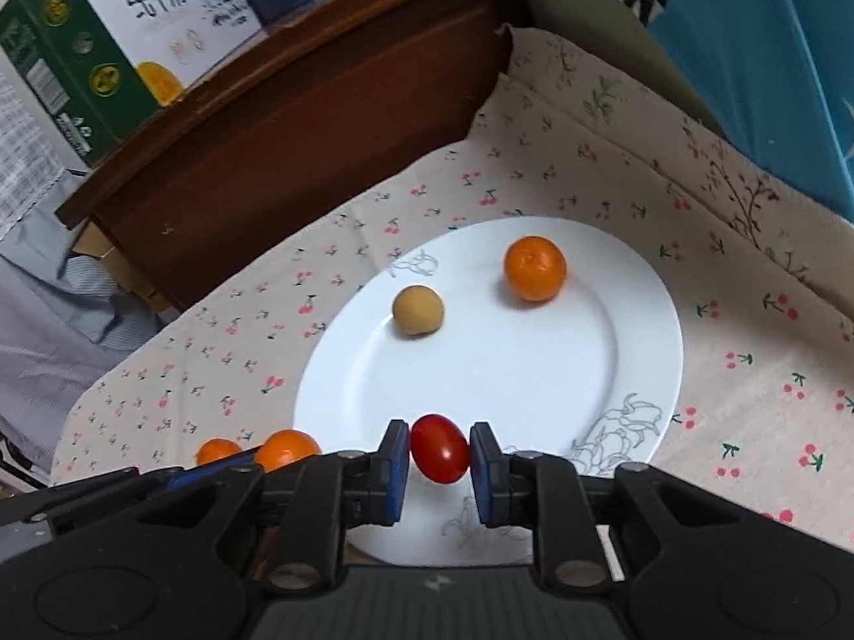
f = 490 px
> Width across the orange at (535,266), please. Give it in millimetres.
Maybe 34 millimetres.
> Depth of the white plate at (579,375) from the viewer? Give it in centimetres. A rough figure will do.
Around 22 centimetres.
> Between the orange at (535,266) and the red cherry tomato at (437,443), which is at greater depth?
Farther: the orange
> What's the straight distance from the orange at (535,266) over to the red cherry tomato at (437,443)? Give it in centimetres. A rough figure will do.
About 12 centimetres.
